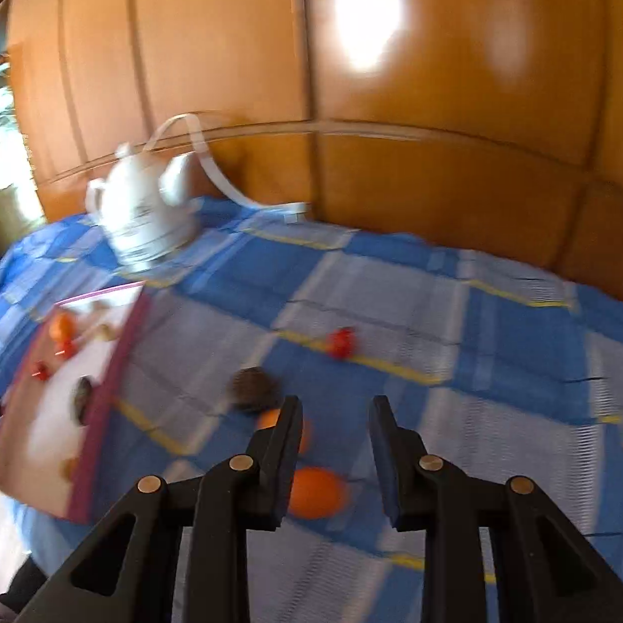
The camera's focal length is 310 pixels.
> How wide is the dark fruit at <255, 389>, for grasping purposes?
1.7 in
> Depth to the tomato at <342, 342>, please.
11.0 in
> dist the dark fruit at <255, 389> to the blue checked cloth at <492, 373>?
8.6 in
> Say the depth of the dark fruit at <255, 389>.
9.6 in
